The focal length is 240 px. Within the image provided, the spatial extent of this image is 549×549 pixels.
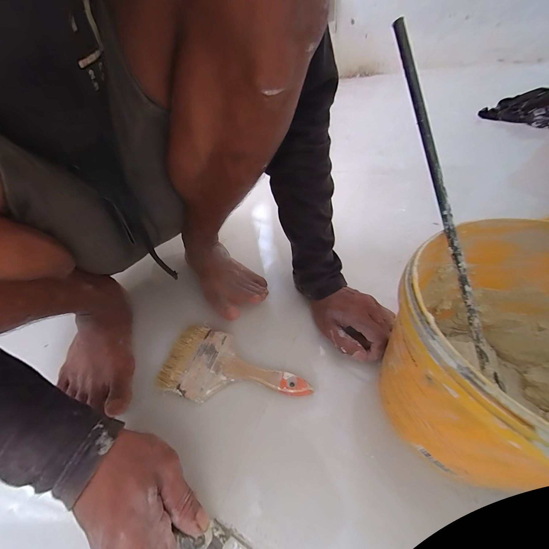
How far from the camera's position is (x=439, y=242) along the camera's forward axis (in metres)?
0.222

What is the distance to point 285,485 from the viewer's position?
9.87 inches

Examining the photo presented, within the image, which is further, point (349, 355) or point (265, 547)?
point (349, 355)

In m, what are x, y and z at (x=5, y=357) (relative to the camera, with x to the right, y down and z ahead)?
(-0.265, 0.081, 0.232)

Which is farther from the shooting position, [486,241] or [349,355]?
[349,355]

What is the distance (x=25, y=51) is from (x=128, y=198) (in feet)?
0.480

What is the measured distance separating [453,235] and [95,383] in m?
0.453

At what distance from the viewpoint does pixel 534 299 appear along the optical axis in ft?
0.798

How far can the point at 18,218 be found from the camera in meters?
0.170

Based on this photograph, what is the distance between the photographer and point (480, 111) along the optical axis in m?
0.837

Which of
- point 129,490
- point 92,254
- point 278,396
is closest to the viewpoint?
point 129,490

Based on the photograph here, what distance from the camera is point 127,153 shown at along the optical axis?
0.248 meters

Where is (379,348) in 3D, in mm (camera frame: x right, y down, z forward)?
(132, 93, 296)

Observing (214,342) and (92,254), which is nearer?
(92,254)

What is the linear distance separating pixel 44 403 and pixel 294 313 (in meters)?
0.307

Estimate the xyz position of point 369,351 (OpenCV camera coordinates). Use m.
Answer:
(0.124, 0.101, 0.307)

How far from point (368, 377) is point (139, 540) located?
0.854 ft

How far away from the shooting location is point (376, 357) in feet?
0.986

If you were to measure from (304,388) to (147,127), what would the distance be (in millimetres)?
328

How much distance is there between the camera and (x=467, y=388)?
0.132m

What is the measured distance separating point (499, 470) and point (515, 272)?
189 millimetres

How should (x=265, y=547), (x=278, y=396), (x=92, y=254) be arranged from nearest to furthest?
(x=265, y=547) < (x=92, y=254) < (x=278, y=396)

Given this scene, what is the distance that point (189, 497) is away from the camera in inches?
8.60
